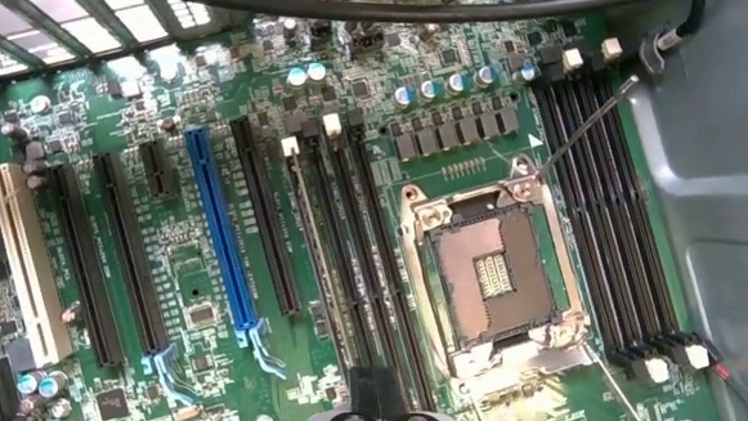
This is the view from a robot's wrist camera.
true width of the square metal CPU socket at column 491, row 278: 7.8 centimetres
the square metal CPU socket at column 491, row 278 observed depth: 24.1 centimetres
